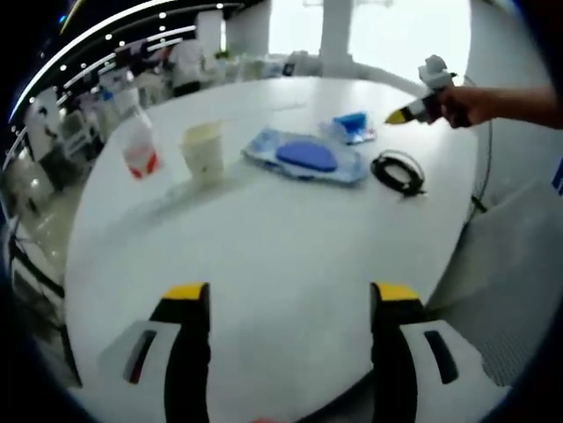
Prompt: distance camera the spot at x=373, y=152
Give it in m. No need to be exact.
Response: Around 0.37 meters.

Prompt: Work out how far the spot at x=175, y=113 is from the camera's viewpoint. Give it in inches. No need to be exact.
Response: I'd say 21 inches.

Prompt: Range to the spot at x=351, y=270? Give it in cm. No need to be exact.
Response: Looks like 19 centimeters.

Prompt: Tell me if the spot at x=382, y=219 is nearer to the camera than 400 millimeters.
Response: yes

